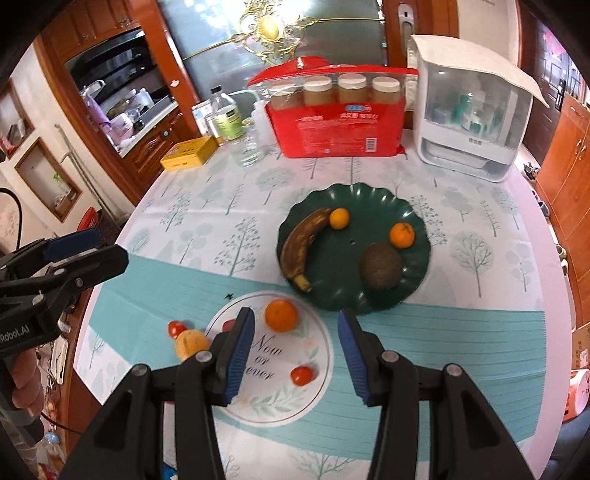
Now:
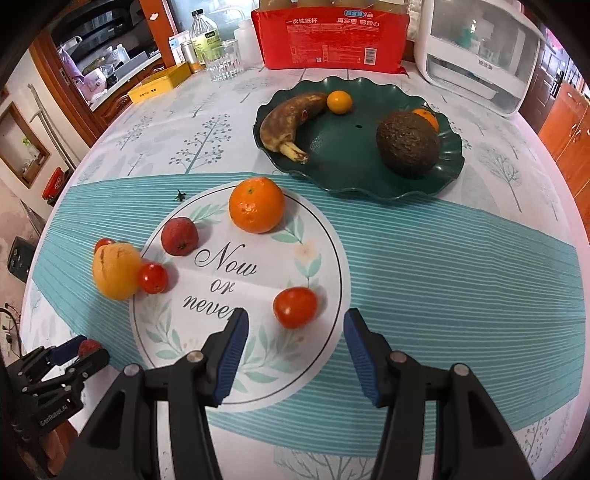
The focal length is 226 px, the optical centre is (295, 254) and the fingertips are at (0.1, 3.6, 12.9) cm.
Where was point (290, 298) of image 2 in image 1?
[299, 372]
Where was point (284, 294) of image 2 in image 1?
[296, 370]
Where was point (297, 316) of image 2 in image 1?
[302, 380]
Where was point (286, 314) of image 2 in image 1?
[296, 380]
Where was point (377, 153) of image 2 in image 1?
[359, 277]
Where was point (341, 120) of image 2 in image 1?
[341, 235]
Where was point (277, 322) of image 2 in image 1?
[292, 383]
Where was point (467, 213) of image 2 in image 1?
[423, 311]
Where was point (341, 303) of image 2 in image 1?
[327, 373]
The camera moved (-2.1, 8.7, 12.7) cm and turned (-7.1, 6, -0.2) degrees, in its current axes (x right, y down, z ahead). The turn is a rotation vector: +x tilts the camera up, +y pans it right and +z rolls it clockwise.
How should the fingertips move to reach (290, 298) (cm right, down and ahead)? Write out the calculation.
Same point in image 1: (299, 372)
Lens distortion: too large to triangulate
Depth ≈ 14.0 cm
Right of the camera = (x - centre x) · depth / focal length = (290 - 295) · 14.0 / 226 = -0.3 cm
Down from the camera = (y - centre y) · depth / focal length = (298 - 254) · 14.0 / 226 = 2.7 cm
Offset = (right, down, depth) - fingertips = (-0.3, 2.7, 14.0) - (0.1, 3.6, 12.9) = (-0.4, -0.9, 1.1) cm
If I closed now, would that point be between the fingertips? maybe
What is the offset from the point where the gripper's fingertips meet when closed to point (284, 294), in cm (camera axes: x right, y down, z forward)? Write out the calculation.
Same point in image 1: (296, 370)
Lens distortion: too large to triangulate
Depth ≈ 14.3 cm
Right of the camera = (x - centre x) · depth / focal length = (284 - 295) · 14.3 / 226 = -0.7 cm
Down from the camera = (y - centre y) · depth / focal length = (294 - 254) · 14.3 / 226 = 2.5 cm
Offset = (right, down, depth) - fingertips = (-0.7, 2.5, 14.3) - (0.1, 3.6, 12.9) = (-0.8, -1.1, 1.4) cm
If I closed now, would that point be between the fingertips? no
